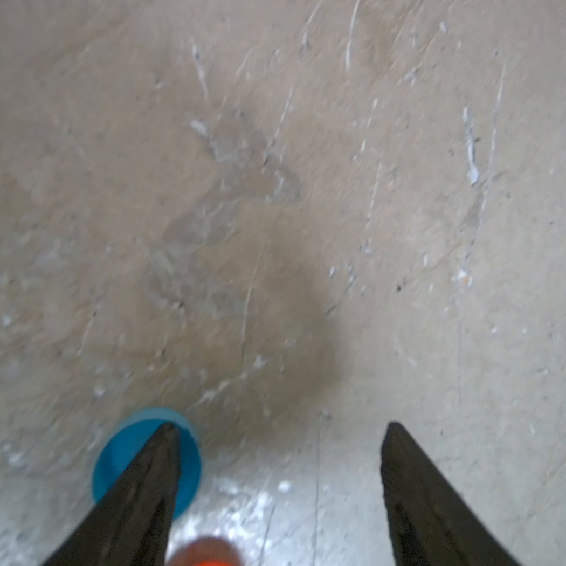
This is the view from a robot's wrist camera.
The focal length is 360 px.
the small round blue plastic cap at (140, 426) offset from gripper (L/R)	3.8 centimeters left
